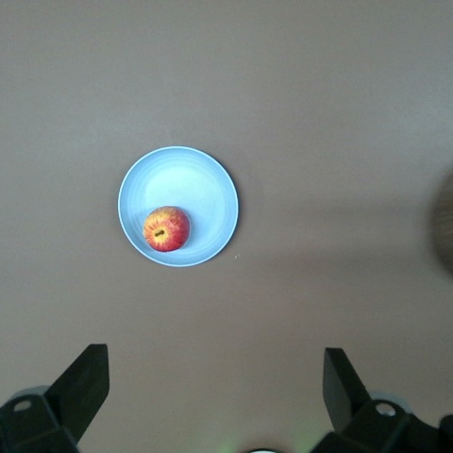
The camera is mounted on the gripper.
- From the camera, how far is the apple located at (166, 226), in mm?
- ~568 mm.
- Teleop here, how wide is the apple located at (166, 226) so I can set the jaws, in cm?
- ~7.0 cm.
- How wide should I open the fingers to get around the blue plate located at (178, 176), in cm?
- ~20.0 cm.
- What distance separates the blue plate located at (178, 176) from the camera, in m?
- ~0.614 m.
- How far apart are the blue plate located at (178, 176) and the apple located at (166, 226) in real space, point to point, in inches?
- ~3.8 in.
